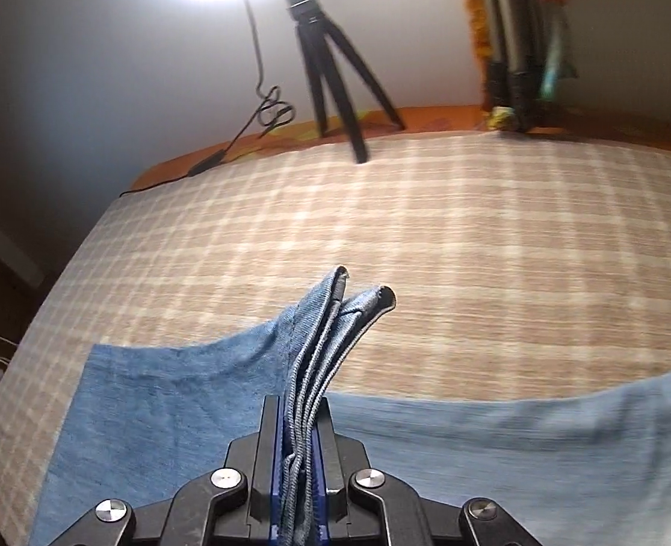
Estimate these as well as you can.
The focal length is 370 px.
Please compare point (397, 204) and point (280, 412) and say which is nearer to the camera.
Point (280, 412)
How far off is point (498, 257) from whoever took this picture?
About 24.9 centimetres
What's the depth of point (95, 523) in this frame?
About 4.9 centimetres
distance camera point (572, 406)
About 16.0 centimetres
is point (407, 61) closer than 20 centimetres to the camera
No
